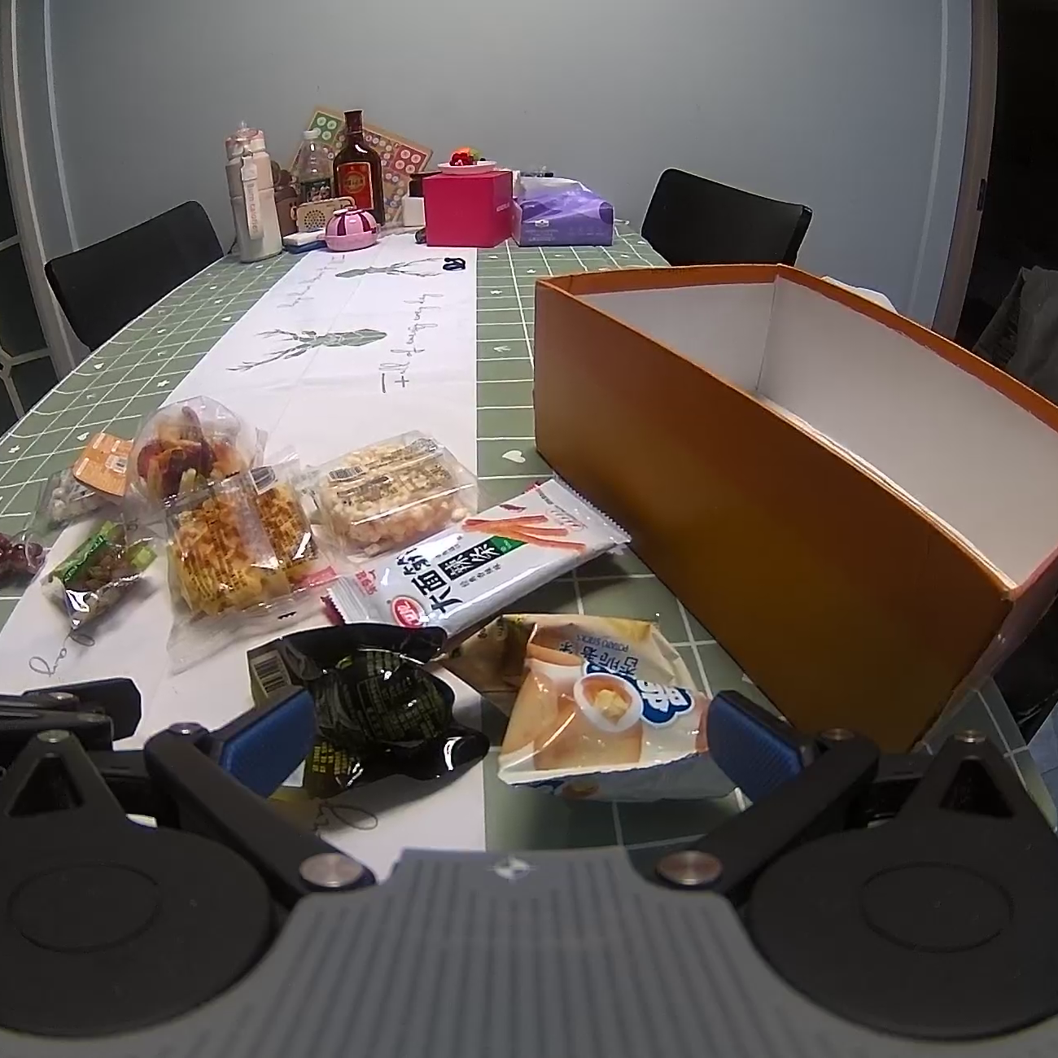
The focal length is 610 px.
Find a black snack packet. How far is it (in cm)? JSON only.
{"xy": [384, 718], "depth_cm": 21.4}
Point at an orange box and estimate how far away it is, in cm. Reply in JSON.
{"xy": [859, 501], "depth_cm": 17.7}
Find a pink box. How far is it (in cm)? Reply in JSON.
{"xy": [470, 211], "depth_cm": 84.8}
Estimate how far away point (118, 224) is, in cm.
103.4
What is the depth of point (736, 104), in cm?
96.0
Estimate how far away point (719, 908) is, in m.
0.048
